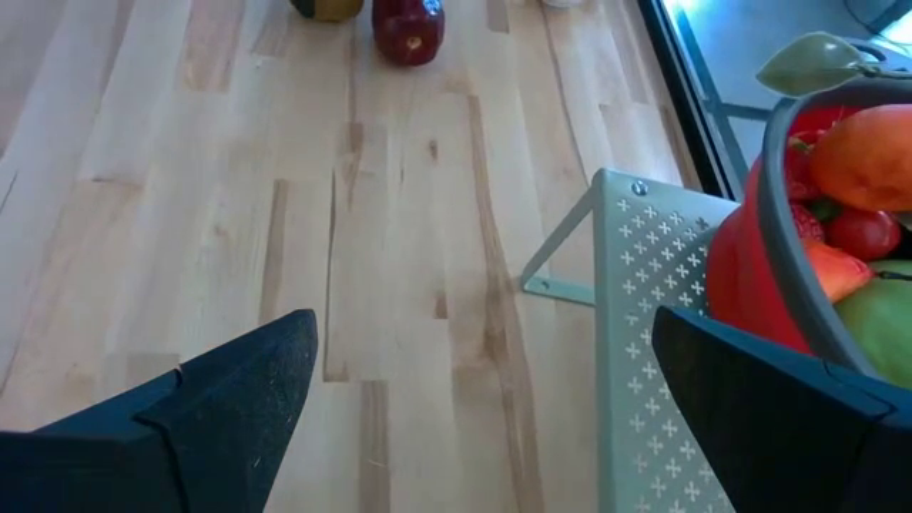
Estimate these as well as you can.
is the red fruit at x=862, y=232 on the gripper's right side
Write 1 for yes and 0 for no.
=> 1
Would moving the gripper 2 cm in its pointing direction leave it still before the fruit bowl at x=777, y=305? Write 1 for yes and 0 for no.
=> 1
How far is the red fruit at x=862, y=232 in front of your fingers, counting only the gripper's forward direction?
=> 8.0 cm more.
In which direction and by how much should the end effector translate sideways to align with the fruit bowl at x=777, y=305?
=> 10.6 cm to the right, approximately.
